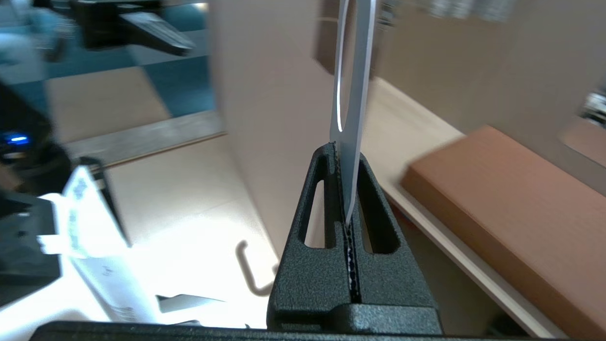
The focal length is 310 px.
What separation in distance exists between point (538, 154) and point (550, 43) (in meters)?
0.333

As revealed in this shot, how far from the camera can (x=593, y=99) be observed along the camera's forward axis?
32.26 inches

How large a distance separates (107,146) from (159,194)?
1.309 feet

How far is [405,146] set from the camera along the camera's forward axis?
1.066 m

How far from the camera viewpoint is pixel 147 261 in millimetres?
1165

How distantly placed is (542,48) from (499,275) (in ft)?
2.150

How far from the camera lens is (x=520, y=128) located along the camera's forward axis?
3.286 feet

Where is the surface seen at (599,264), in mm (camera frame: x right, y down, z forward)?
(665, 211, 681)

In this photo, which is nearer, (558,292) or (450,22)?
(558,292)

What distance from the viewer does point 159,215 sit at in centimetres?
129.4

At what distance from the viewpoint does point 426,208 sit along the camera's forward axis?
2.874ft

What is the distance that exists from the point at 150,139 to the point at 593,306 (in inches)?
66.24

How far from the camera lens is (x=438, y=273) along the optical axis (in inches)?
44.08

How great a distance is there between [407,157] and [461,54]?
0.424 metres

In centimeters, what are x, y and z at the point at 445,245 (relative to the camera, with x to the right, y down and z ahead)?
(37.1, 19.6, 80.1)

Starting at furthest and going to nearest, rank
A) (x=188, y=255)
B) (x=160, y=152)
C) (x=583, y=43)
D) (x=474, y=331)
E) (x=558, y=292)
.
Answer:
(x=160, y=152) → (x=188, y=255) → (x=474, y=331) → (x=583, y=43) → (x=558, y=292)

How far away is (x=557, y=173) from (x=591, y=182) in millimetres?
98

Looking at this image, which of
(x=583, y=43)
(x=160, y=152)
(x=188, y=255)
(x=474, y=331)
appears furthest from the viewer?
(x=160, y=152)

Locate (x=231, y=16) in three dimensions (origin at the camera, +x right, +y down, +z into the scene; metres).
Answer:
(-0.230, -0.496, 1.012)

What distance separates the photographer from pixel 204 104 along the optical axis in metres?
1.737

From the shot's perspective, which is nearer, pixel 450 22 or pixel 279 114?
pixel 279 114

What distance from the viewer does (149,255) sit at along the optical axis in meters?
1.176

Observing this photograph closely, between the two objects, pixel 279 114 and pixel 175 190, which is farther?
pixel 175 190
